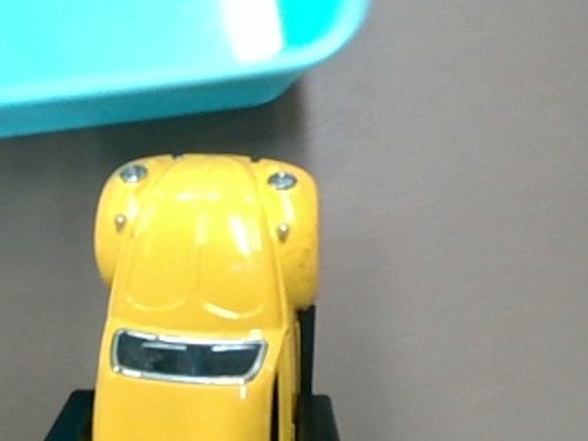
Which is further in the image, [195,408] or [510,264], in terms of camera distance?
[510,264]

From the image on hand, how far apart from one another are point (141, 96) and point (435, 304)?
0.124 meters

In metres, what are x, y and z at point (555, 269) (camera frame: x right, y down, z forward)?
(0.088, 0.016, 0.247)

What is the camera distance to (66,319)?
237mm

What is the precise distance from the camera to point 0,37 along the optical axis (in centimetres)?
23.4

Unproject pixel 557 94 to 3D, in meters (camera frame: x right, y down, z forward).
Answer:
(0.089, -0.043, 0.245)

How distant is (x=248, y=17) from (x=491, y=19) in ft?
0.271

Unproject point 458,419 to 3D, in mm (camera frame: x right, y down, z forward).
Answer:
(55, 67, 246)

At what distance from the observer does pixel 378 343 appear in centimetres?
24.4

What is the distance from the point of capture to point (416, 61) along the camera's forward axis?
24.2 cm

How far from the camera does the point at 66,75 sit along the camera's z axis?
23.6 cm

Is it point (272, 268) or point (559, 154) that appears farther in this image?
point (559, 154)

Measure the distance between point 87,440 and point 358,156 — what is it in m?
0.136

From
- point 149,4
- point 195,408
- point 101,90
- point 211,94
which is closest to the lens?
point 195,408

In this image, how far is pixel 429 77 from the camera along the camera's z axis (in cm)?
24.2

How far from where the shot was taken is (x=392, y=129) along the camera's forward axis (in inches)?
9.53

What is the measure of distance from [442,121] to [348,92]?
0.033 metres

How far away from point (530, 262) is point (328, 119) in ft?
0.273

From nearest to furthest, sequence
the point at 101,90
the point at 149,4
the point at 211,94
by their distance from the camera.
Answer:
the point at 101,90 → the point at 211,94 → the point at 149,4

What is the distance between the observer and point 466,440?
0.246m

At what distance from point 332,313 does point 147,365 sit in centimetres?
11.1

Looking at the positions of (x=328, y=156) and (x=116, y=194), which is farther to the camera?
(x=328, y=156)

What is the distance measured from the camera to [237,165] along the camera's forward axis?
0.506 feet
